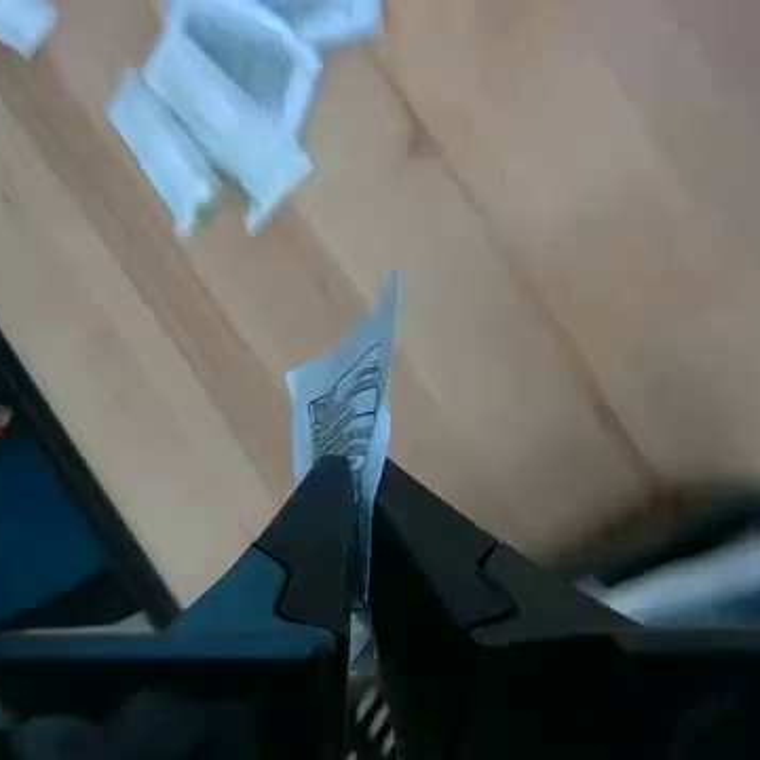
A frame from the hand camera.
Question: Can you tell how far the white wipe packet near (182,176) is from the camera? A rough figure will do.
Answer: 23 centimeters or so.

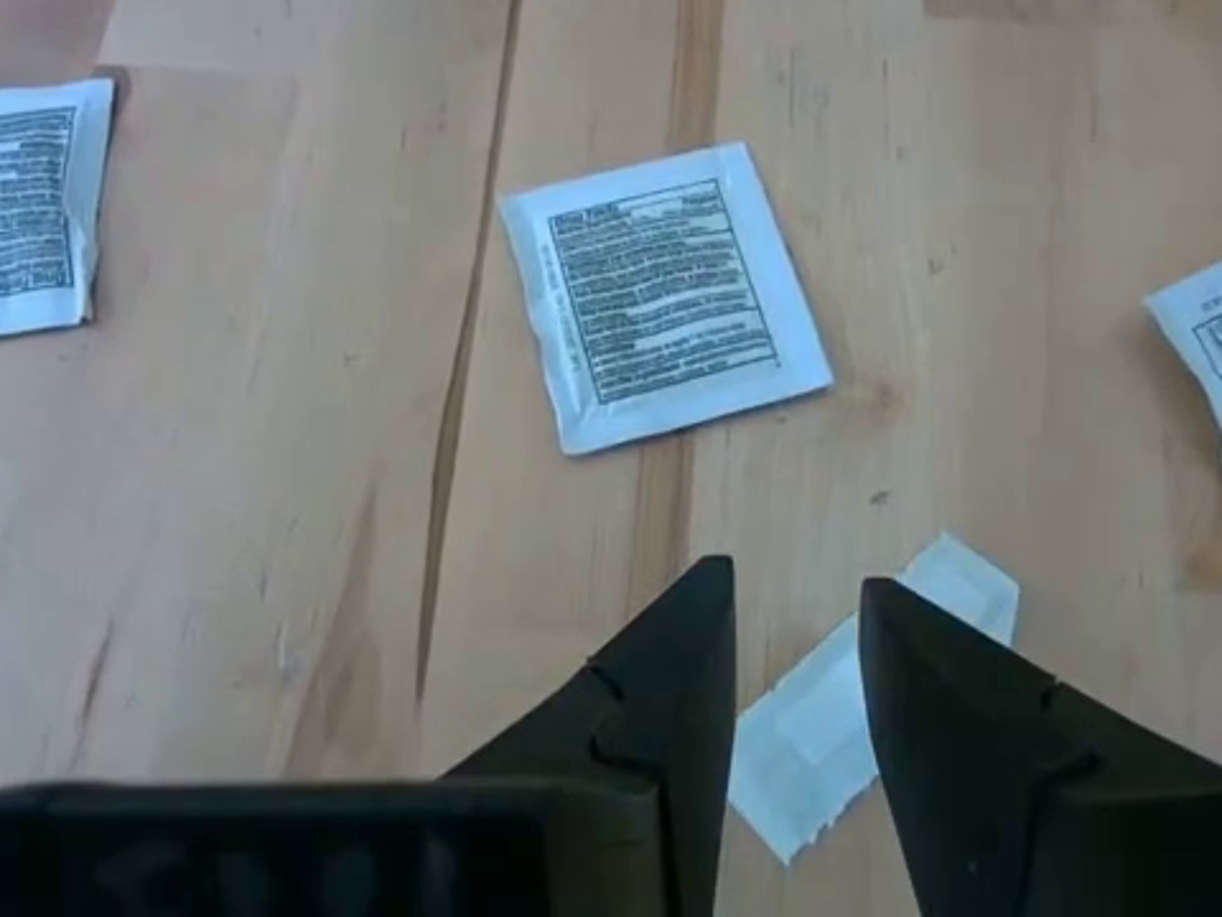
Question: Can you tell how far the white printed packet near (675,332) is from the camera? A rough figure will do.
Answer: 16 centimeters or so.

